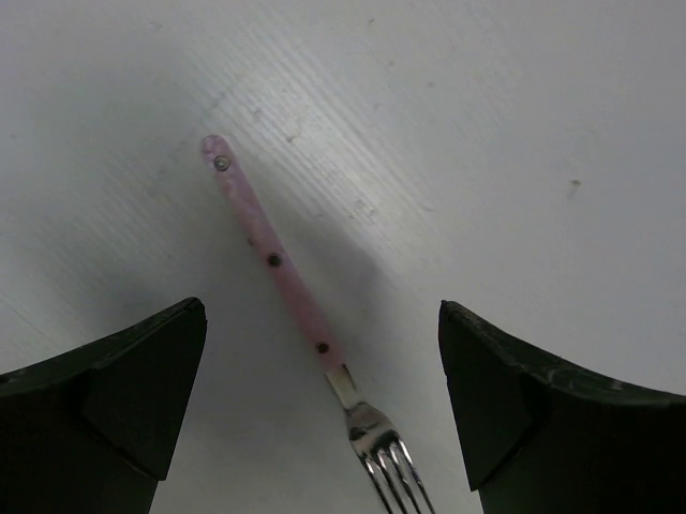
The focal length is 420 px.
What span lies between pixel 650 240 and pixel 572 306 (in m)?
0.057

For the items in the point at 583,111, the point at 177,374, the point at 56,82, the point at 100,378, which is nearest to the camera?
the point at 100,378

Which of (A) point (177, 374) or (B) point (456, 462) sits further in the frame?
(B) point (456, 462)

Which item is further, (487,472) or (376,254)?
(376,254)

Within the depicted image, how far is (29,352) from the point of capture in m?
0.188

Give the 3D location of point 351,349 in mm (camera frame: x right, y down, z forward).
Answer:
(8, 45, 214)

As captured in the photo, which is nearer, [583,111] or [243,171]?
[243,171]

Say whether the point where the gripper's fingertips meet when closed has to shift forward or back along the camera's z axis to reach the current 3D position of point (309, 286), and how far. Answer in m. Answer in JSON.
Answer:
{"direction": "forward", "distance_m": 0.055}

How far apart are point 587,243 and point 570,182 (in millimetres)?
36

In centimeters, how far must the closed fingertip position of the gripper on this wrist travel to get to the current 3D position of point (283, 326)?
6.1

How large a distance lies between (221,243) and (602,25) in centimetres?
21.4

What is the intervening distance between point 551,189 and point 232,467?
21.9cm

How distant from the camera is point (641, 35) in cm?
20.9

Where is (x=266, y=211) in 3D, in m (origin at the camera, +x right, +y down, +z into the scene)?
(-0.032, -0.023, 0.194)

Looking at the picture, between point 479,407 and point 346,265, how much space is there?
0.111 m

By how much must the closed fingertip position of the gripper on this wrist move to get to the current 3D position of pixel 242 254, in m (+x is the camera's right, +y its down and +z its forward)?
(-0.037, -0.020, 0.046)

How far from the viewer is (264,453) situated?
0.217 meters

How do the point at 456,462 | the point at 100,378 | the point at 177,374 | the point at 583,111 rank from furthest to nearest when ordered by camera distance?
1. the point at 456,462
2. the point at 583,111
3. the point at 177,374
4. the point at 100,378

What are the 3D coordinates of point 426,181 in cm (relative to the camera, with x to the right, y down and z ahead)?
(4.4, -3.9, 20.4)

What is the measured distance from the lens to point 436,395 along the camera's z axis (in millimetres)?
229

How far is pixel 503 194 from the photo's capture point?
21.3cm

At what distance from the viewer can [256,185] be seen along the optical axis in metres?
0.191

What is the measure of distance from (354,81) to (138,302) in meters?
0.141

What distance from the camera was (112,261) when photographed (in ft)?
0.612

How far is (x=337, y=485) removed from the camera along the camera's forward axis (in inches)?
9.00

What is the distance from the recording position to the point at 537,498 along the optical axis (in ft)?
0.256

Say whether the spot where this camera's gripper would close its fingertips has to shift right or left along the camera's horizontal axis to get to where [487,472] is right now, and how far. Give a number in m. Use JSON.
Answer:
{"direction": "right", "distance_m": 0.042}
